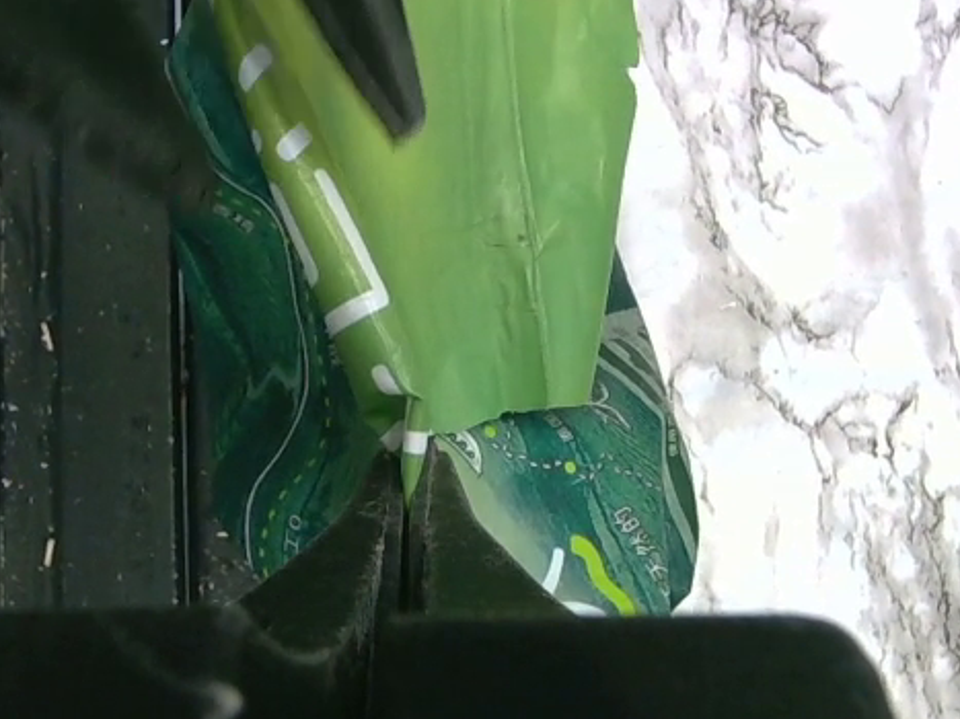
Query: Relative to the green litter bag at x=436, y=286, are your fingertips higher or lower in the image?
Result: Lower
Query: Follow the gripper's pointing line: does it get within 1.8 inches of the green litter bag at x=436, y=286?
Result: Yes
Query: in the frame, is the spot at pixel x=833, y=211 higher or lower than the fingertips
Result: Higher
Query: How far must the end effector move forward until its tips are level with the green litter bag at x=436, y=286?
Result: 0.029 metres
